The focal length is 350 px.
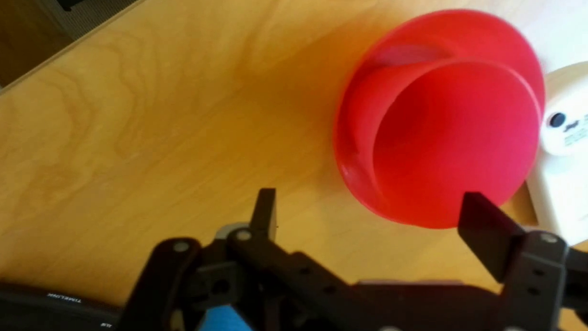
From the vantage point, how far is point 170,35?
20.2 centimetres

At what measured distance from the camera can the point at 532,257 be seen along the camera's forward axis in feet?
0.318

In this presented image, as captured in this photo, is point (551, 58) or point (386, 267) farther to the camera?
point (386, 267)

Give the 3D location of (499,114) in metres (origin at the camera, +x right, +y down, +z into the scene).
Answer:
(0.090, -0.022, 0.152)

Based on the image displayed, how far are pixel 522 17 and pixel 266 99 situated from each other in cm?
16.9

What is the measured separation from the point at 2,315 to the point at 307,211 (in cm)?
20.4

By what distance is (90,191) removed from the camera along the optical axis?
0.753 ft

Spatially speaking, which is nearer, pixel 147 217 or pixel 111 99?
pixel 111 99

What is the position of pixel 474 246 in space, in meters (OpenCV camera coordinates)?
(0.075, 0.034, 0.146)

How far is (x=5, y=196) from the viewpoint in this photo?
8.85 inches

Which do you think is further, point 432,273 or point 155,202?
point 432,273

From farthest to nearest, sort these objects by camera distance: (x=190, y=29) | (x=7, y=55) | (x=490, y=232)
(x=7, y=55)
(x=190, y=29)
(x=490, y=232)

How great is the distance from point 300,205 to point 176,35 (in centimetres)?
13.4

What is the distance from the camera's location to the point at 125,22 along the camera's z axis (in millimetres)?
198

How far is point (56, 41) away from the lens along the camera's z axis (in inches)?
36.84

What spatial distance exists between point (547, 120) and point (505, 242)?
114mm

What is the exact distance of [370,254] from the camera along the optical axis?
27.1cm

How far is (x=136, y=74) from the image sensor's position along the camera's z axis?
0.208m

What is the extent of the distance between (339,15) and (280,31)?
3.6 cm

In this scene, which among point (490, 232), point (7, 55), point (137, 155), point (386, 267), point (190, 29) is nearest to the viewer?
point (490, 232)

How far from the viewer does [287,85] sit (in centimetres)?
21.9

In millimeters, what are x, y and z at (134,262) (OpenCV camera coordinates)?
(-113, 68, 251)
